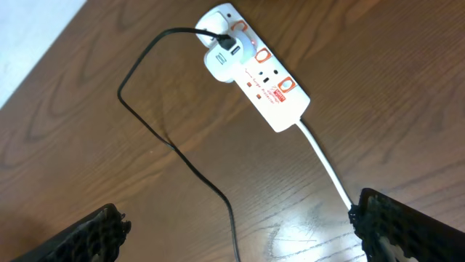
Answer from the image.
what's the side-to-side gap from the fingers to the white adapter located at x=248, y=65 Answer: right: 23 millimetres
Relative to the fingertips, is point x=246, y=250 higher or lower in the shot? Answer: lower
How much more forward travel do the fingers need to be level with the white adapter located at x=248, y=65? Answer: about 269 millimetres
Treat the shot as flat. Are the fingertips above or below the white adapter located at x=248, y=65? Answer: below
